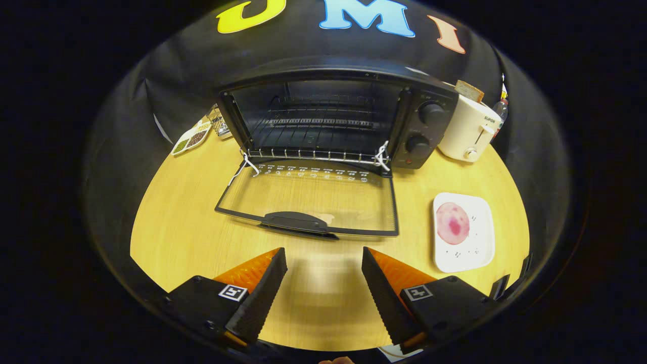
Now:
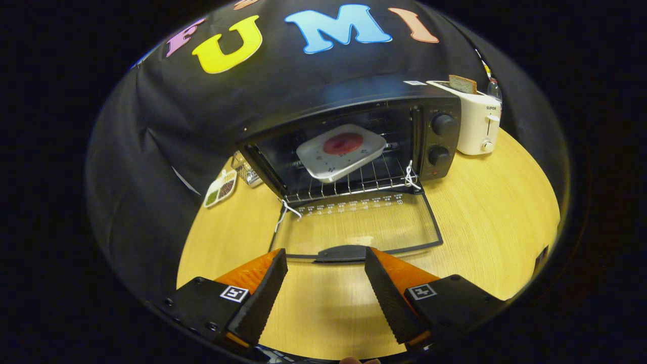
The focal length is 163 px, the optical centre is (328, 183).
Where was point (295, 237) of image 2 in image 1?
[249, 195]
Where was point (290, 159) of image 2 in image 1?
[265, 117]
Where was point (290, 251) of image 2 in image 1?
[241, 209]
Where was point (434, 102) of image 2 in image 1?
[429, 89]
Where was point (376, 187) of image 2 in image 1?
[342, 159]
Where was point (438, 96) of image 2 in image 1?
[435, 85]
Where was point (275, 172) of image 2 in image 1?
[245, 124]
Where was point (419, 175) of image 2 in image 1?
[392, 159]
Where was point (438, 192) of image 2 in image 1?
[407, 183]
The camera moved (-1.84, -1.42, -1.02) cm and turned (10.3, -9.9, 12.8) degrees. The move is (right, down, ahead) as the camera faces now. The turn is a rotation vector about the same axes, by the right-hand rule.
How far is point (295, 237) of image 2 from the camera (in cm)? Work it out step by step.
In image 1: (249, 195)
Lens distortion: too large to triangulate
Depth by eye ≈ 27.2 cm
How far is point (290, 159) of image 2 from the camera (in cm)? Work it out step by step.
In image 1: (265, 117)
Lens distortion: too large to triangulate
Depth by eye ≈ 35.3 cm
